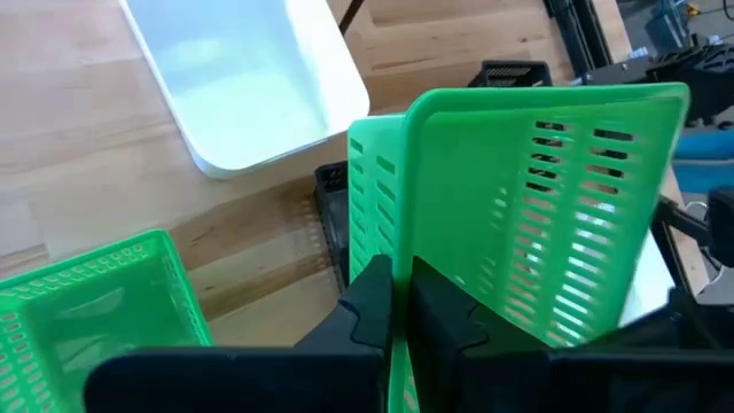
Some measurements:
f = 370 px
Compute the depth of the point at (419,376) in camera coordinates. 84 mm
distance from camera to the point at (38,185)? 265 mm
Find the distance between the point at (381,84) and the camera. 410 mm
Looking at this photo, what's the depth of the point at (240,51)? 342 mm
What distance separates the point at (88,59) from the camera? 289 mm
